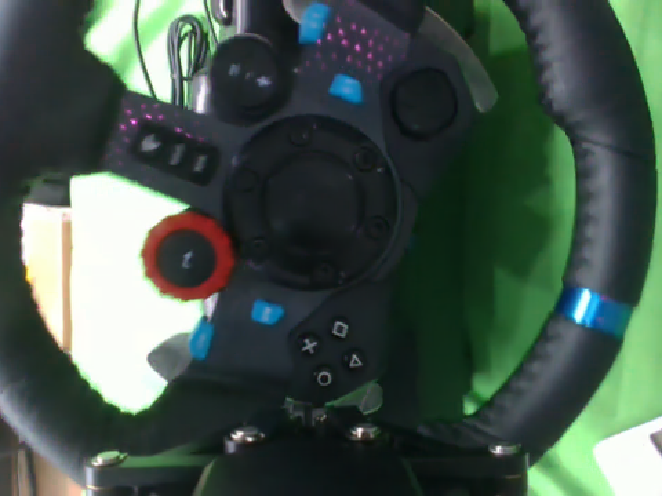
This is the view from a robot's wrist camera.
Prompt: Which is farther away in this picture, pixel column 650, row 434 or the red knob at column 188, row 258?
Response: pixel column 650, row 434

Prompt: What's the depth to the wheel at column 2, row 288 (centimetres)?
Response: 21.5 centimetres

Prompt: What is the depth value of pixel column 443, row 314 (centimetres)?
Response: 35.5 centimetres

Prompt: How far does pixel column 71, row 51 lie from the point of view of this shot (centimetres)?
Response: 21.6 centimetres

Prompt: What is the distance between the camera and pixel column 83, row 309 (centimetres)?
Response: 68.5 centimetres

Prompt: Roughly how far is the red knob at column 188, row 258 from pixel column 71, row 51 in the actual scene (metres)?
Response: 0.083 metres

